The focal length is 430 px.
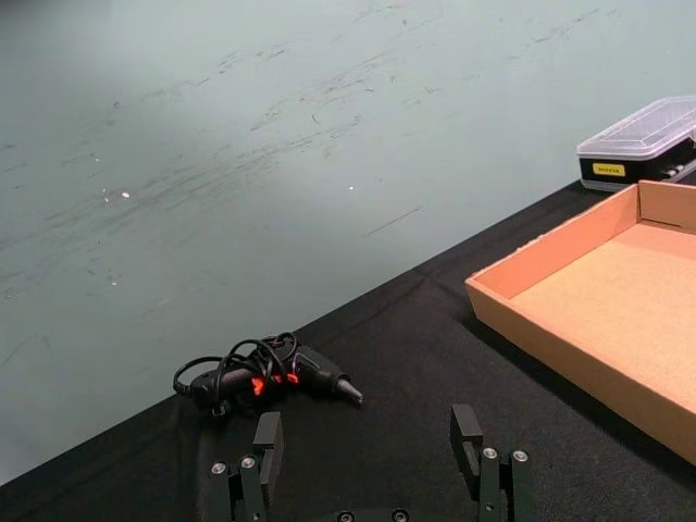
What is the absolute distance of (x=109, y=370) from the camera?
0.686 m

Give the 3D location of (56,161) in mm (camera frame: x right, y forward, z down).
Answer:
(-403, 582, -128)

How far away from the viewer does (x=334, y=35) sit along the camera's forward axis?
2.105 ft

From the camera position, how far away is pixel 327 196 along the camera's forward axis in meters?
0.711

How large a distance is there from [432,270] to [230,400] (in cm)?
24.0

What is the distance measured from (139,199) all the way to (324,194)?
280 mm

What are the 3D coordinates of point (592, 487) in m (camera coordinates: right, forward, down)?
(0.123, 0.215, 0.118)

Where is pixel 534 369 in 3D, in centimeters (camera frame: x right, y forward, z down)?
(12.9, 29.7, 8.0)

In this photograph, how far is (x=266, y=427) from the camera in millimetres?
166

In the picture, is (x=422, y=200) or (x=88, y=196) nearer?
(x=88, y=196)

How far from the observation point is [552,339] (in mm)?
270

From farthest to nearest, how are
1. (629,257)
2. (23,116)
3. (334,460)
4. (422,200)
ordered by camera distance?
(422,200) → (23,116) → (629,257) → (334,460)

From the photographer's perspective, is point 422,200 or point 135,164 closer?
point 135,164

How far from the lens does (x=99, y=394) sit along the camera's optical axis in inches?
27.27

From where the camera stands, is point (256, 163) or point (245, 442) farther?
point (256, 163)

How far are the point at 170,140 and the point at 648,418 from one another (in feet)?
2.052

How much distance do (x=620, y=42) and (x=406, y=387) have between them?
2.709 feet

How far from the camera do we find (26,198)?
1.919 feet

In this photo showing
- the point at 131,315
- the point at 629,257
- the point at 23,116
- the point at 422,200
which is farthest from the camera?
the point at 422,200

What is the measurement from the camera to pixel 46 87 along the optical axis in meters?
0.555

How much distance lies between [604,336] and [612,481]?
108 millimetres

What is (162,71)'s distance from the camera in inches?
23.17

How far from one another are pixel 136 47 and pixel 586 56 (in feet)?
2.484
